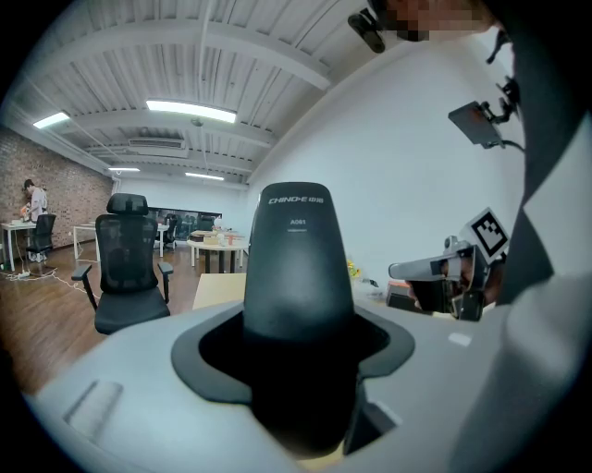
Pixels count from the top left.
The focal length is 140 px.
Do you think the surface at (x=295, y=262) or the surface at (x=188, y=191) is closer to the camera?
Pretty sure it's the surface at (x=295, y=262).

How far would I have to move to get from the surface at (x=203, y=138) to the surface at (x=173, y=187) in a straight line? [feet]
It comes to 7.2 ft.

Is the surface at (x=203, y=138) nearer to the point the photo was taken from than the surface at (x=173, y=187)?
yes

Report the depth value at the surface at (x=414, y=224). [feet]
2.1 ft or so.

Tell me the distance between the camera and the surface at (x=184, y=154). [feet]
Close to 8.5 ft.

